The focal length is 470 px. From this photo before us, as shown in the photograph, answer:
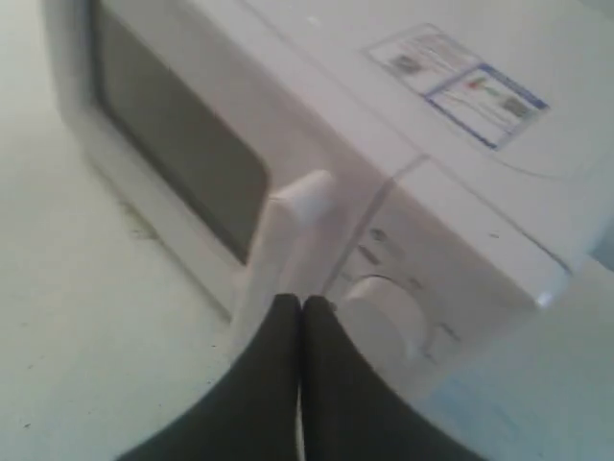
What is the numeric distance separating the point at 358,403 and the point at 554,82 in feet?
0.853

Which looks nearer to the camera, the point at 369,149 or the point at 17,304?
the point at 369,149

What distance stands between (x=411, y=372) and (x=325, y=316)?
0.146 metres

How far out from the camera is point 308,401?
0.314 ft

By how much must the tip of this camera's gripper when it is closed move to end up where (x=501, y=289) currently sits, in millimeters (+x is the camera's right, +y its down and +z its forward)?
(72, -2, 55)

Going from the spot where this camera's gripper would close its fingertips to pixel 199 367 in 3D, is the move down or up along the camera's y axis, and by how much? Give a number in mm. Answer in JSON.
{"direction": "down", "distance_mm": 97}

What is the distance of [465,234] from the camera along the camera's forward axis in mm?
183

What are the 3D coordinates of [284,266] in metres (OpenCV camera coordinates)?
(-0.012, 0.032, 0.267)

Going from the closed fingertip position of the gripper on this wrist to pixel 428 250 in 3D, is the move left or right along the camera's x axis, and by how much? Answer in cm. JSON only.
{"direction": "right", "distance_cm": 4.9}

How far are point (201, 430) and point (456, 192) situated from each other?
159mm

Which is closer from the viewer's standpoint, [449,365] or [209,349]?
[449,365]

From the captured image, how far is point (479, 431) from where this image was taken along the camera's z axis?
1.288ft

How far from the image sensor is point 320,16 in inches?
10.46

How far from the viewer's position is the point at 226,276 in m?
0.372

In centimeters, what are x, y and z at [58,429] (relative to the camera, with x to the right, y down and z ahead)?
(-17.7, 15.8, 34.1)

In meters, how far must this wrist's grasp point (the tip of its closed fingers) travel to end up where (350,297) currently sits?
0.108

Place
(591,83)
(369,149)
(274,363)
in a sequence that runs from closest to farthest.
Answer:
(274,363)
(369,149)
(591,83)

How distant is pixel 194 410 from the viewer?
0.069 m

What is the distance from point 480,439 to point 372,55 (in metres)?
0.320

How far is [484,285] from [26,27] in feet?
2.271

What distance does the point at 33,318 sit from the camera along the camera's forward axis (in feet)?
1.280

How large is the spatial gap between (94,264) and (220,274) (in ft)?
0.445

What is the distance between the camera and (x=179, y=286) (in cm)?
43.4

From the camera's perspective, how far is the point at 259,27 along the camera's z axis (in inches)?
9.69

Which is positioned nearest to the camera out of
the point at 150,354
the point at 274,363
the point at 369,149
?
the point at 274,363

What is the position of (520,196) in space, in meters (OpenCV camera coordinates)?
(0.091, -0.005, 0.202)
